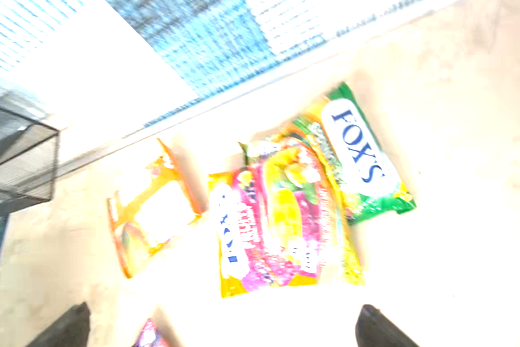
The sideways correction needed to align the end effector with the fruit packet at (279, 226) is 5.9 cm right.
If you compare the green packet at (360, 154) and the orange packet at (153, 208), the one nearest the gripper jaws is the green packet.
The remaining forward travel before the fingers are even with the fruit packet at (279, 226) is 15.3 cm.
